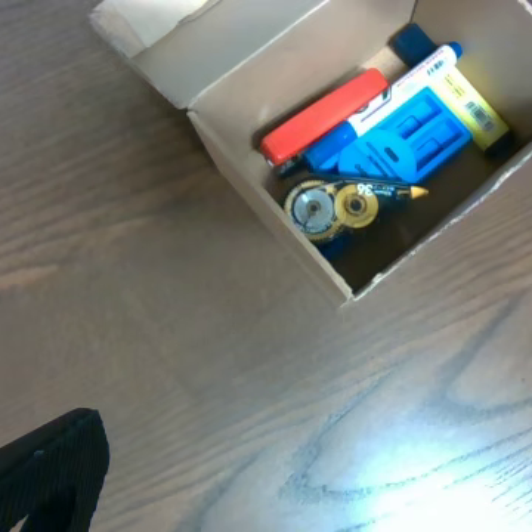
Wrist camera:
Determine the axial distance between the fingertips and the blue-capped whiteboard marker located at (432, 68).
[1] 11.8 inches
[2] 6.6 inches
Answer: [1]
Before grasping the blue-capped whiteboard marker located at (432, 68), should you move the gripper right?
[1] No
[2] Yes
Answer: [2]
